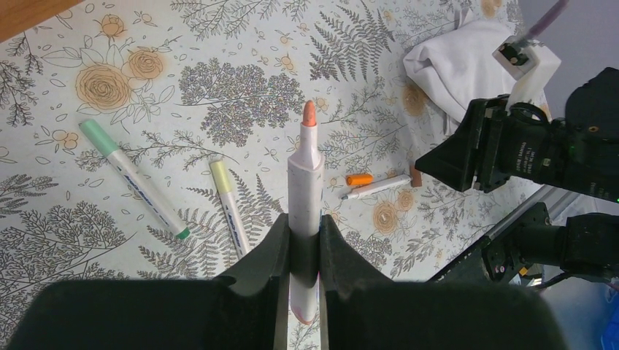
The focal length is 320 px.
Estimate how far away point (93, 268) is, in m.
0.248
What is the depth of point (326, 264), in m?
0.087
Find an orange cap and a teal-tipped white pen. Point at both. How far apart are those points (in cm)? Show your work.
Orange cap: pixel (360, 179), depth ≈ 37.2 cm
Teal-tipped white pen: pixel (91, 129), depth ≈ 25.0 cm
Difference in the image plane ≈ 23.8 cm
Depth difference = 37.2 - 25.0 = 12.2 cm
Straight-line distance = √(difference in the image plane² + depth difference²) = √(23.8² + 12.2²) = 26.7 cm
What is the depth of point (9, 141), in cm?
23.1
